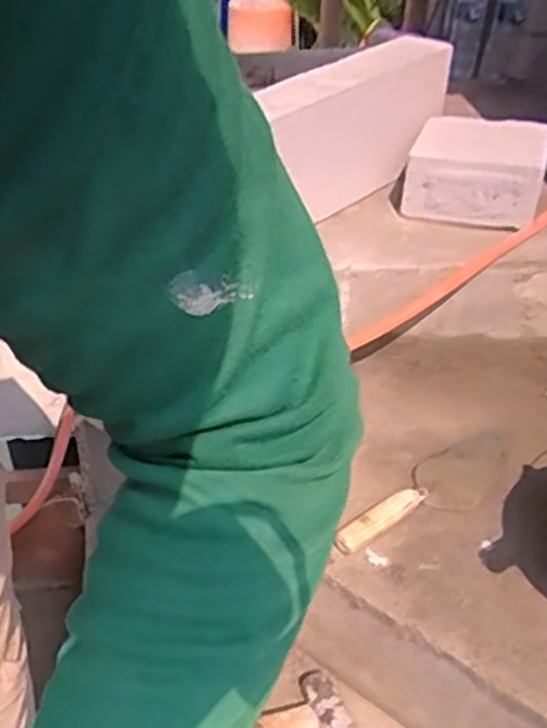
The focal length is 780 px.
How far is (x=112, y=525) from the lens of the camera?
271 mm

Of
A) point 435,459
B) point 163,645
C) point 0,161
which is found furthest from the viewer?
point 435,459

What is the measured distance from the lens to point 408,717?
0.944 m

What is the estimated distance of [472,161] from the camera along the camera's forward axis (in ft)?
4.053

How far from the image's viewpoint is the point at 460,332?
128.6 cm

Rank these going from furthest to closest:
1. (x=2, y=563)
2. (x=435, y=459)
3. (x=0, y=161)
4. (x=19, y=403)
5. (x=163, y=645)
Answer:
1. (x=19, y=403)
2. (x=435, y=459)
3. (x=2, y=563)
4. (x=163, y=645)
5. (x=0, y=161)

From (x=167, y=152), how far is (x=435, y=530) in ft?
2.832

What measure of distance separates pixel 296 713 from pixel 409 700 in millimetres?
138

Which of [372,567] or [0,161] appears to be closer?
[0,161]

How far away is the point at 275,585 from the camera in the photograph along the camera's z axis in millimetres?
266

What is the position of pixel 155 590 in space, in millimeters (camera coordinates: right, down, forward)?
(-41, 78, 257)

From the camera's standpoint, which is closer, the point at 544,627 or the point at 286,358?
the point at 286,358

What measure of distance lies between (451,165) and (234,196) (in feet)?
3.474

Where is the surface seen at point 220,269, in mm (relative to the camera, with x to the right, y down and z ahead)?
(-16, -27, 235)

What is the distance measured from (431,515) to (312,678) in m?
0.259

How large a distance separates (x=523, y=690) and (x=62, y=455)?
2.526 feet

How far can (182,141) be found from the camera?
0.704ft

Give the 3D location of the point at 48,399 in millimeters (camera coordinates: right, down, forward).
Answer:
(-370, 59, 1242)

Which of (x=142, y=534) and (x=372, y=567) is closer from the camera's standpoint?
(x=142, y=534)

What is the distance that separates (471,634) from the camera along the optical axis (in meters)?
0.871

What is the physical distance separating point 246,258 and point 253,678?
142mm

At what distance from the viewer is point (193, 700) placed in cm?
24.8

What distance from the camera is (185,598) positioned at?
0.254m
